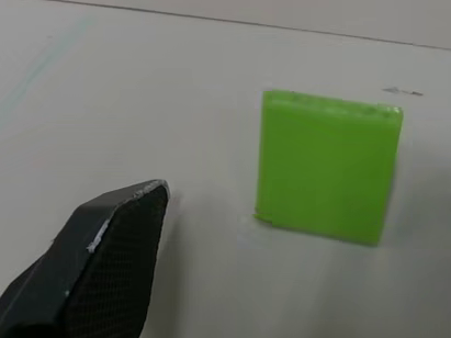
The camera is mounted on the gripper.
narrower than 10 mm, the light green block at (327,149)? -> no
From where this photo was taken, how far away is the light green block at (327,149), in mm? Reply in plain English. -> The light green block at (327,149) sits about 93 mm away.
